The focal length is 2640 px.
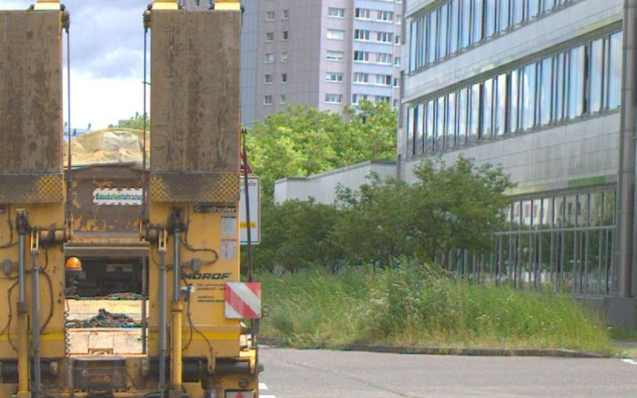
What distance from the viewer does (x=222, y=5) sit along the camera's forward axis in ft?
67.1

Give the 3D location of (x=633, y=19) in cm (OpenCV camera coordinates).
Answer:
(807, -456, 6852)

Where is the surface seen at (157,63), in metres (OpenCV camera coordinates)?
(-1.23, -1.03, 20.20)

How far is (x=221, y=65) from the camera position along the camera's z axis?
66.7 feet

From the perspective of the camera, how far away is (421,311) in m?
44.8

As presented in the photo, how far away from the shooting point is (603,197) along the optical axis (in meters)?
72.8

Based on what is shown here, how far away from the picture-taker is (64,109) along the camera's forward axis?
2018cm

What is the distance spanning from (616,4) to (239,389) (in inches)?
2063

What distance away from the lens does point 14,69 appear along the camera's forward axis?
20194mm

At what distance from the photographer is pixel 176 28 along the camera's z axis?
20317 millimetres

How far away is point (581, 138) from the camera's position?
7541 cm

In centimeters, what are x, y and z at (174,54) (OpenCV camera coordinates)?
(-110, -111, 2030)

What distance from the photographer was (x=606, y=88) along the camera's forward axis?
237 ft
